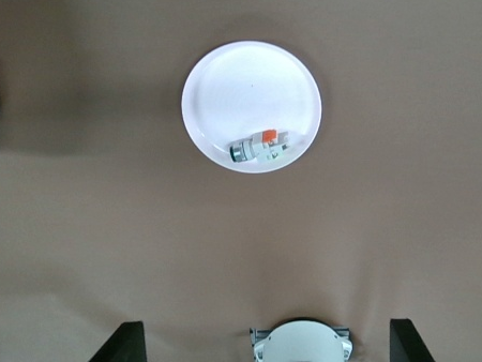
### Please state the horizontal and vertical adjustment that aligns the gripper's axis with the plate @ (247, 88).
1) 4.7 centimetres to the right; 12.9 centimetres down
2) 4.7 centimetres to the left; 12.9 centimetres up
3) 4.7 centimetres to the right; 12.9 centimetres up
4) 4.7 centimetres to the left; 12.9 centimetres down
2)

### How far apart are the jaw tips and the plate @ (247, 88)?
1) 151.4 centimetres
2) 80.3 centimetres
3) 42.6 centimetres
3)

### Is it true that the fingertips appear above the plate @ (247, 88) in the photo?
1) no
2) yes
1)

